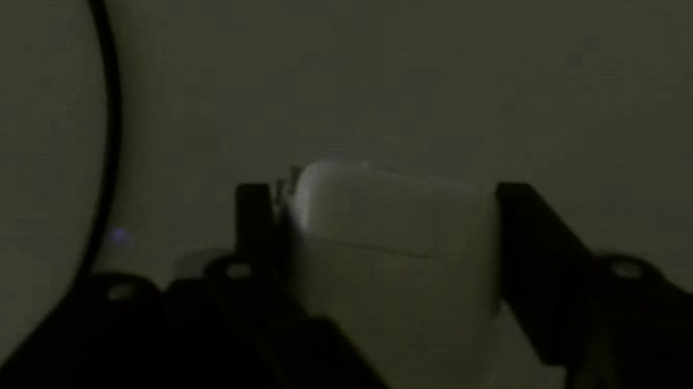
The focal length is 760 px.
Looking at the plug block at column 396, row 288 and the spot at pixel column 132, row 225, what sits nearer the lens is the plug block at column 396, row 288.
Measured point to point, the spot at pixel column 154, row 43 and the spot at pixel column 323, row 247 are 7.7 cm apart.
From the viewpoint of this photo, the spot at pixel column 497, row 88 is 20.5 cm away.
From the camera's viewpoint, the closer of the spot at pixel column 114, row 135 and the spot at pixel column 323, row 247 is the spot at pixel column 323, row 247.
distance from the spot at pixel column 114, row 135 to the plug block at column 396, row 288 is roughly 8.2 cm
As far as I can tell, the spot at pixel column 495, row 29 is 20.6 cm from the camera.
